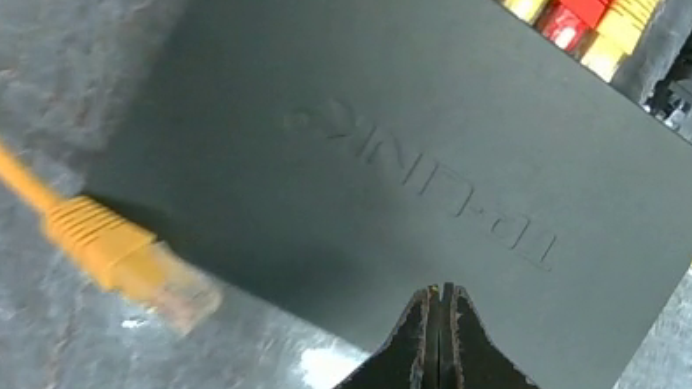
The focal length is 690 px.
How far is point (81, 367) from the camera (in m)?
0.19
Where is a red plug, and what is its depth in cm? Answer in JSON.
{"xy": [575, 13], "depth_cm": 19.3}
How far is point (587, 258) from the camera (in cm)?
20.1
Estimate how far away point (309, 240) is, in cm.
17.7
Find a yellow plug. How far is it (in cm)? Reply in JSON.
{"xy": [615, 39], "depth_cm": 19.6}
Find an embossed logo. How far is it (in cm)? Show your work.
Pixel: (335, 120)
Edges: (304, 109), (555, 248)
Size in the image = sqrt((555 - 304)^2 + (248 - 109)^2) = 287 px
True size: about 8.0 cm
Distance = focal length * true size / size in the image = 690 * 8.0 / 287 = 19.2 cm
